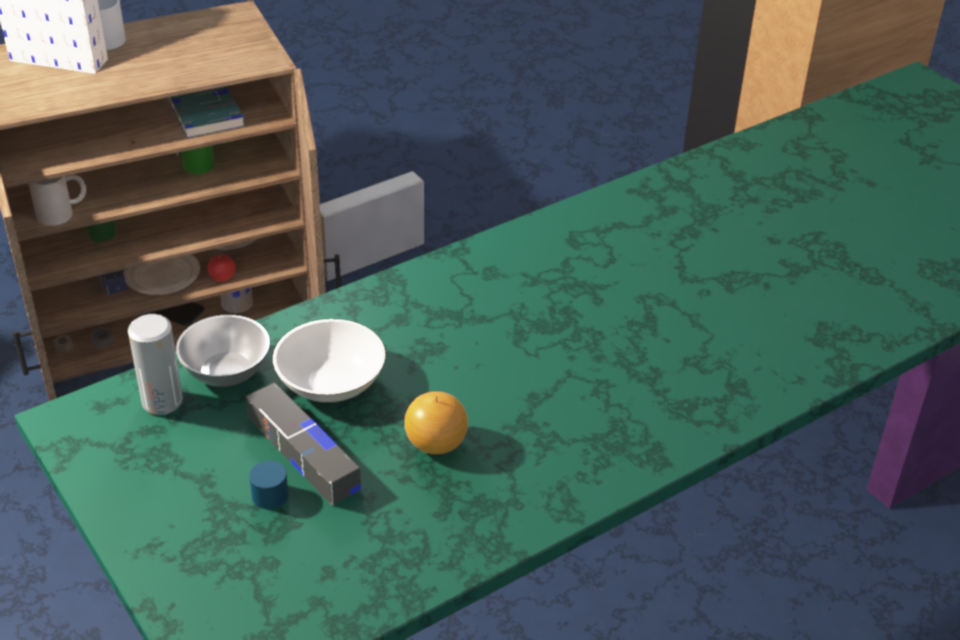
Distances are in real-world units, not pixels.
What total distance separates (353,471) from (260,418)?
0.536 feet

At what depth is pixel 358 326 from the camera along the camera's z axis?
6.151 ft

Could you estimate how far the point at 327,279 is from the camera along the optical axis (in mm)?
3392

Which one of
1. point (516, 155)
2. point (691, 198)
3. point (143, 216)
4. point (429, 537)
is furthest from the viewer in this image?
point (516, 155)

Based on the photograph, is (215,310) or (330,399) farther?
(215,310)

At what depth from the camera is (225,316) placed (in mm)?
1884

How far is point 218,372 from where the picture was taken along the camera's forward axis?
1.862 meters

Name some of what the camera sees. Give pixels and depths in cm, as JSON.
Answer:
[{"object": "cylinder", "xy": [269, 484], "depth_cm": 166.2}]

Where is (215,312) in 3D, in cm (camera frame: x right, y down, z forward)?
(-63.0, -1.8, 328.4)

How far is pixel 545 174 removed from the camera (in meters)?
3.772

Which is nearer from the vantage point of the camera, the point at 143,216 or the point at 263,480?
the point at 263,480

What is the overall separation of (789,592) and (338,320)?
1.256m

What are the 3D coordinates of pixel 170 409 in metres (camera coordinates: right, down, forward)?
(-0.404, 0.117, 1.798)

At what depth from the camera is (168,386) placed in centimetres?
177.4

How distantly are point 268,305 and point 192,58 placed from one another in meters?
0.674

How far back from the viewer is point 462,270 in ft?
6.722

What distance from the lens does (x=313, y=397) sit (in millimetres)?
1784

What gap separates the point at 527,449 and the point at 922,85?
1.184 metres
